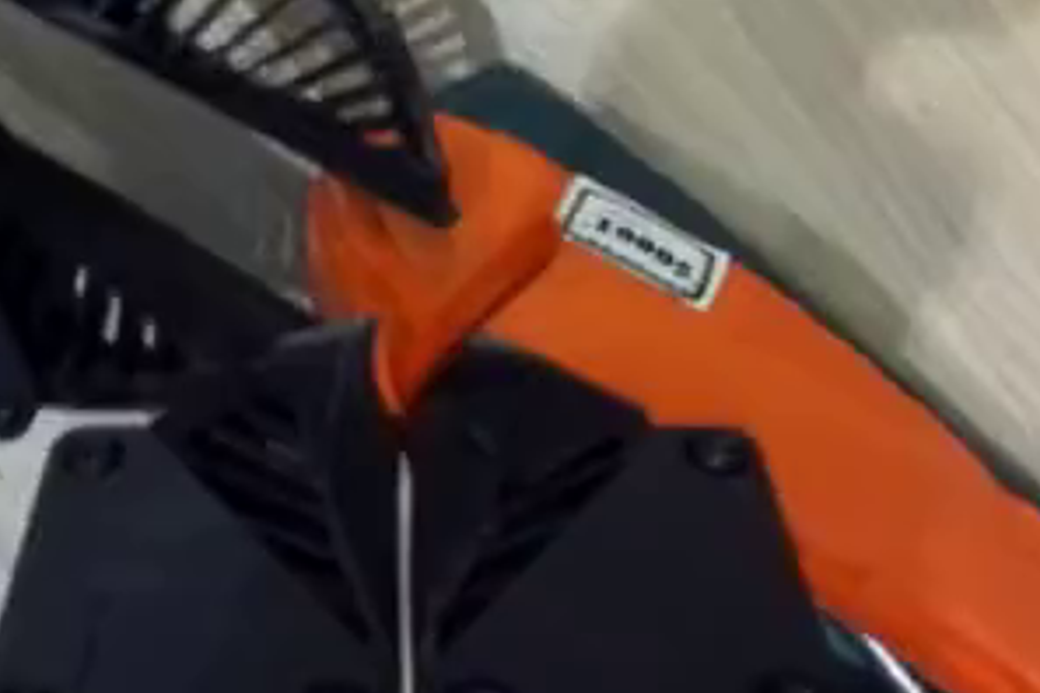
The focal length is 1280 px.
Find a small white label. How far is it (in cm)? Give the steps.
Pixel: (670, 260)
Edge pixels: (565, 201), (719, 285)
Span in the image = sqrt((719 - 565)**2 + (285 - 201)**2) = 175 px
Physical span ~ 3.6 cm
Distance = focal length * physical span / span in the image = 1280 * 3.6 / 175 = 26.3 cm
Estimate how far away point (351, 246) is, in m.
0.245
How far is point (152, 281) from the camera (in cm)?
22.5
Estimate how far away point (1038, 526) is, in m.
0.263
